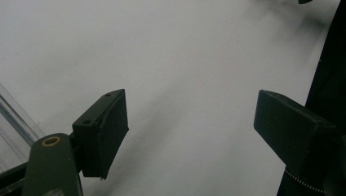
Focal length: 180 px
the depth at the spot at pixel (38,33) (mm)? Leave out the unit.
161

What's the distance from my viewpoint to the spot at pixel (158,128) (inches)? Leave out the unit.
6.0

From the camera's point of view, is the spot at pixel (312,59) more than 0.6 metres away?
nope

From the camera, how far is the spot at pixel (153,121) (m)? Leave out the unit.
0.155

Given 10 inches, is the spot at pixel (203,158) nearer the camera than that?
yep

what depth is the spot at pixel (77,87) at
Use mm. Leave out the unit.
149

